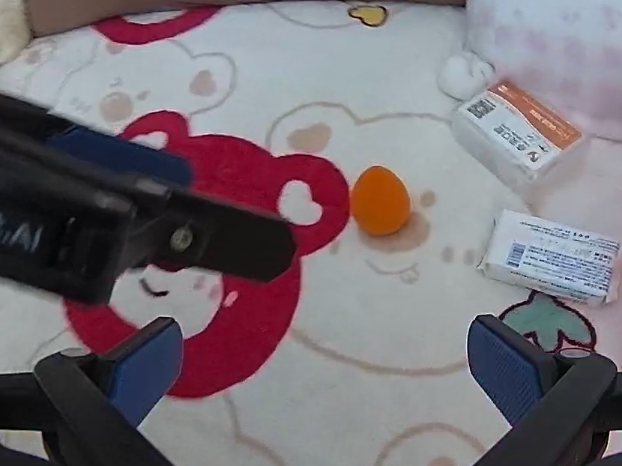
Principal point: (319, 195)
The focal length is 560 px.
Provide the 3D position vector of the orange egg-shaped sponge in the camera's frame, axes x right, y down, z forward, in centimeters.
(3.7, 0.1, 35.4)
